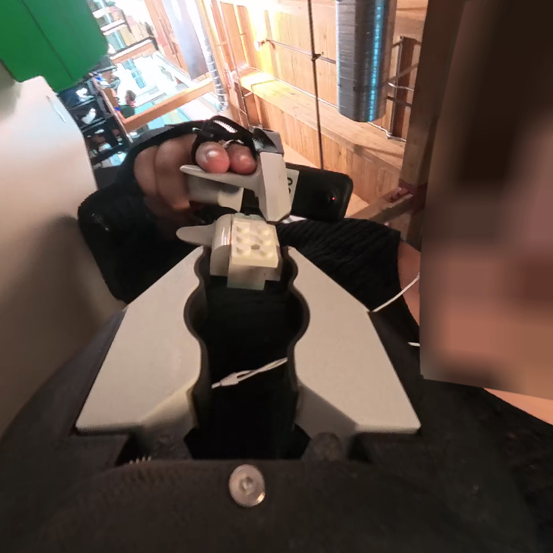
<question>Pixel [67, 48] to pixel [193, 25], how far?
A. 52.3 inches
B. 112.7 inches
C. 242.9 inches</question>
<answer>C. 242.9 inches</answer>
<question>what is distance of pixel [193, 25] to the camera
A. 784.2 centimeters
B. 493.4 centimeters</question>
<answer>B. 493.4 centimeters</answer>
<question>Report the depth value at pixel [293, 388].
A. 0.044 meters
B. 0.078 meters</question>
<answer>B. 0.078 meters</answer>
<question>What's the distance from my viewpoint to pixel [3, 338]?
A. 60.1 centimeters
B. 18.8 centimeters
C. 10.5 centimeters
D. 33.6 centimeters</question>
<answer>C. 10.5 centimeters</answer>
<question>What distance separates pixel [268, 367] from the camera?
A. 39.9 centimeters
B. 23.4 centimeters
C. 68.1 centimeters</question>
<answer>B. 23.4 centimeters</answer>
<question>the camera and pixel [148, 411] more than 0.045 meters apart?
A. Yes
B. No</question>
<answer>A. Yes</answer>
